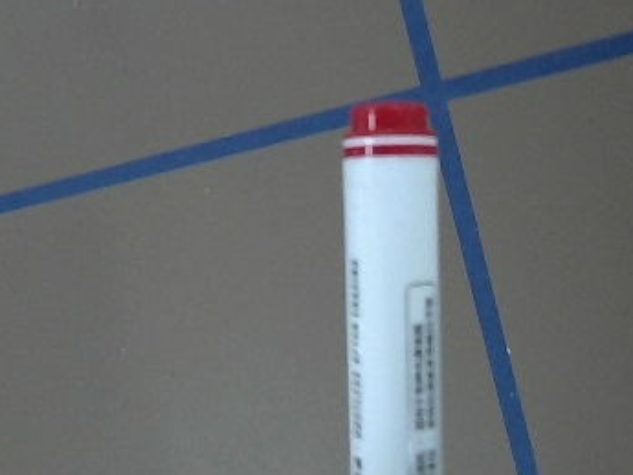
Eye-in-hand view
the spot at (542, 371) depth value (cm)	40.0
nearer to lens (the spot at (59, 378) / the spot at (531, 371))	spot at (531, 371)
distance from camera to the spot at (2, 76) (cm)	44.6
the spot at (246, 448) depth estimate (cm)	45.4
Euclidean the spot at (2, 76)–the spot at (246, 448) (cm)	23.3
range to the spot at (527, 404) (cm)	40.5
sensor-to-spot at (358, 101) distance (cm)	39.7
